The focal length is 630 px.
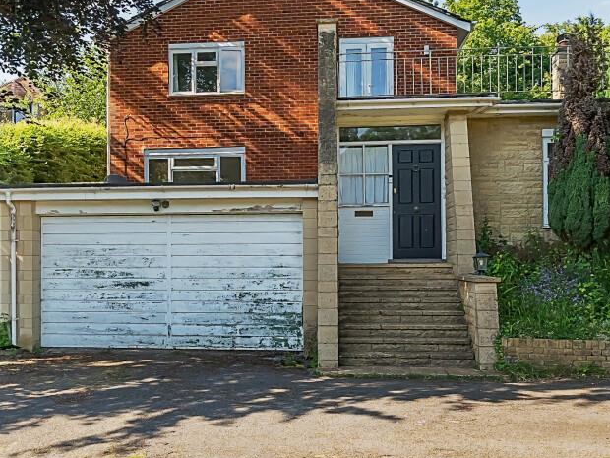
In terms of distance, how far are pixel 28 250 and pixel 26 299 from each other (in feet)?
2.67

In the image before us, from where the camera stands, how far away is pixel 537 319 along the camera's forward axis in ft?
29.8

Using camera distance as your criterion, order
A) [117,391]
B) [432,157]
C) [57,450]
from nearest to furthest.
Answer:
1. [57,450]
2. [117,391]
3. [432,157]

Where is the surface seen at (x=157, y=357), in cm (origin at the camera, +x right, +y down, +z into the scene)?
(-228, 197, 940)

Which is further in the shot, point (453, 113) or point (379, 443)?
point (453, 113)

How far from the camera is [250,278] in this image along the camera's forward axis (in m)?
10.1

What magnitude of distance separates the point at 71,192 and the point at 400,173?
241 inches

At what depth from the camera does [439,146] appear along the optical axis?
1224cm

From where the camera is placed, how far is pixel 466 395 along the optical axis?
290 inches

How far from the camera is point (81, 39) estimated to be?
11066 mm

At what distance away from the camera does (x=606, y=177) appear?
10.5 meters

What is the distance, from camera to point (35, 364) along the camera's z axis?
8796mm

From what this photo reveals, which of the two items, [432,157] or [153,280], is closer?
[153,280]

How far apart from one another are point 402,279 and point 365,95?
4.49 meters

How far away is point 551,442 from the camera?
5662 millimetres

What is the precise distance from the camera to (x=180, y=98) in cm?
1439

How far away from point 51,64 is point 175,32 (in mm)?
4196

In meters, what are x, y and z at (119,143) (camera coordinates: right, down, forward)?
(-4.33, -1.98, 14.27)

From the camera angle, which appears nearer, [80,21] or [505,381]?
[505,381]

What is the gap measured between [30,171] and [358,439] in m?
11.8

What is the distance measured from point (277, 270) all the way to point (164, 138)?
574 cm

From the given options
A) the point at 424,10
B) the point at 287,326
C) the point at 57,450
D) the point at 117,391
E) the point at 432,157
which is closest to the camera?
the point at 57,450

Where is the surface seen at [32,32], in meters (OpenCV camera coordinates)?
(-4.44, -3.19, 9.94)
